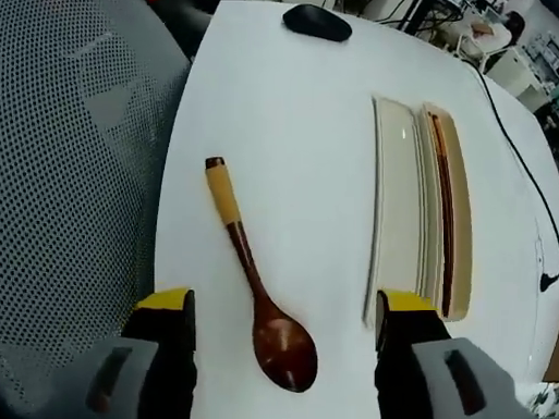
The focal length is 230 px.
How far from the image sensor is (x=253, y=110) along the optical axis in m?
0.20

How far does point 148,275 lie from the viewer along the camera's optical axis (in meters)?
0.17

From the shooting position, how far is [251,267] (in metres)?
0.15

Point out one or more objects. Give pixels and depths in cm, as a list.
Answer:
- cutlery case (400,208): 18.9 cm
- spoon (254,282): 15.1 cm
- bench (280,99): 20.5 cm

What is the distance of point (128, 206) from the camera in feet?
0.51

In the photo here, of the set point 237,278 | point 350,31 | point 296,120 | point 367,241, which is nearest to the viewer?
point 237,278

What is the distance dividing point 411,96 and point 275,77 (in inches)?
7.19

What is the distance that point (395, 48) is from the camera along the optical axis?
0.28 m

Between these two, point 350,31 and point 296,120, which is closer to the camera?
point 296,120

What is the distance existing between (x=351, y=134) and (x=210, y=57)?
7.08 inches

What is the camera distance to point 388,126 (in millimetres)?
215

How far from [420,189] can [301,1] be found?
6.626 ft

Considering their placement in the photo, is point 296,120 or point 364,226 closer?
point 364,226

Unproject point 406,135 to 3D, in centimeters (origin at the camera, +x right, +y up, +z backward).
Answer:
(14.1, 7.9, -21.6)

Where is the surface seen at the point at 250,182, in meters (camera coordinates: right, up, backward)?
(-0.023, 0.021, -0.177)

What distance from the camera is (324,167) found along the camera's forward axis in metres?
0.19

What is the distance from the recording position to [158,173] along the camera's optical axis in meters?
0.19

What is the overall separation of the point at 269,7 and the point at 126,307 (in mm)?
437
